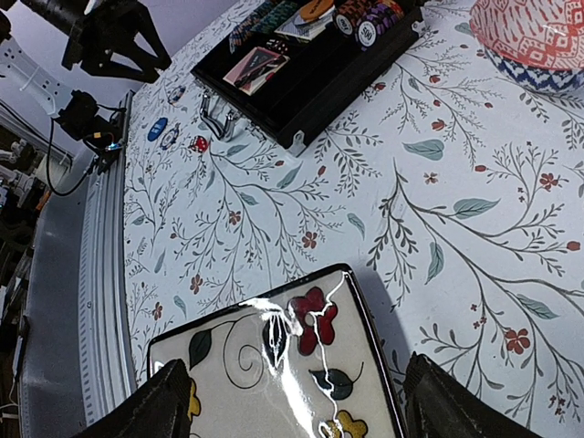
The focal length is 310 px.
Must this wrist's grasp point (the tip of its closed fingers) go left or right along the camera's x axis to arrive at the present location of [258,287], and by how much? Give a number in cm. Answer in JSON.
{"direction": "left", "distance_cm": 2.9}

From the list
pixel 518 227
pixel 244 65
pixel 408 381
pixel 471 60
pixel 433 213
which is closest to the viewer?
pixel 408 381

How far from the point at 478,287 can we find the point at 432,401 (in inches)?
4.57

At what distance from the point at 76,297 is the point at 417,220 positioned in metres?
0.508

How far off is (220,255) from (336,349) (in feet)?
0.480

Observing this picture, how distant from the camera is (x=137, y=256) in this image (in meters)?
0.357

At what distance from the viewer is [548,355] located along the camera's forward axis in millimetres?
122

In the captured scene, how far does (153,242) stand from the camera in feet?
1.145

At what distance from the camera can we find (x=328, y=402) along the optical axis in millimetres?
168

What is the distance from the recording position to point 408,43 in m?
0.267

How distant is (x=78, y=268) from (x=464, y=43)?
2.088 ft

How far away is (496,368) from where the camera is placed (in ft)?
0.447

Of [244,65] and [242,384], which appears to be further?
[244,65]

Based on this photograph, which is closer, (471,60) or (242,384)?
(242,384)

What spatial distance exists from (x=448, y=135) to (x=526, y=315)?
142mm

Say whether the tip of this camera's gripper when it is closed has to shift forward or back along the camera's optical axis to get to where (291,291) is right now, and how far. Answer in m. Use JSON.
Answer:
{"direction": "forward", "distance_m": 0.114}

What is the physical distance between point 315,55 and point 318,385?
31.9cm

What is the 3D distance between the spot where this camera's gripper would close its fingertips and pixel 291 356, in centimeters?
10.9

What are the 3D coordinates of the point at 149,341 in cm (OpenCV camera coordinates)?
(-15.2, 13.0, 28.5)

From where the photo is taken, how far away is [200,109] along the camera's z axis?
0.398 metres

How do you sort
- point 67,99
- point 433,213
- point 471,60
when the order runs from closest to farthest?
1. point 433,213
2. point 471,60
3. point 67,99

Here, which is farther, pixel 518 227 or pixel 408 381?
pixel 518 227

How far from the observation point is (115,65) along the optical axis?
0.264 meters

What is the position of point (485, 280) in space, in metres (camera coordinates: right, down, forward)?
(0.116, 0.038, 0.161)

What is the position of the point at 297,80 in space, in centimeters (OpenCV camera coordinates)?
(0.4, -14.3, 30.5)

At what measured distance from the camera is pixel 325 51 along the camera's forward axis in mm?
313

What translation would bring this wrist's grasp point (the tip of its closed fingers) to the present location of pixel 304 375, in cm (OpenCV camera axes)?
(0.6, 5.0, 9.1)
